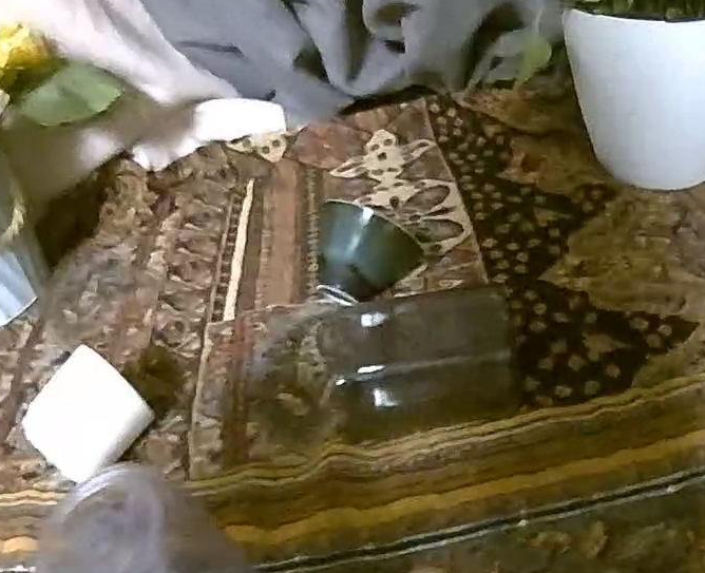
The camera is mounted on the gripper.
### Determine whether the spot at (294, 144) is positioned farther from the camera than the spot at (110, 567). (yes/no)
yes

### If I'm looking through this camera, how far away is the spot at (122, 106), in mm?
616 millimeters

### Give the depth of the spot at (157, 50) relative to the camera. (in mm)
619 millimeters

### The spot at (226, 79): how much farther than the spot at (37, 406), in mm?
293 millimeters

### The spot at (291, 128) is how far from the spot at (110, 567), in mm?
515 millimeters

### Depth reading at the spot at (291, 128), in mm?
640 millimeters

